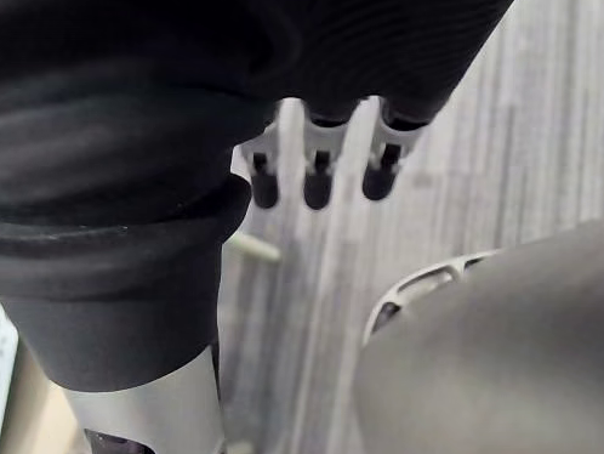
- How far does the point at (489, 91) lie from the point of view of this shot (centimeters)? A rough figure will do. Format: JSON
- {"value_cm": 62}
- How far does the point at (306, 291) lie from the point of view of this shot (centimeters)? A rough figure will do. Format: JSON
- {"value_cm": 66}
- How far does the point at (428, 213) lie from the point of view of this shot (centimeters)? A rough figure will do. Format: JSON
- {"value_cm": 61}
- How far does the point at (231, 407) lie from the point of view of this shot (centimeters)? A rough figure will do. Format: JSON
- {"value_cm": 67}
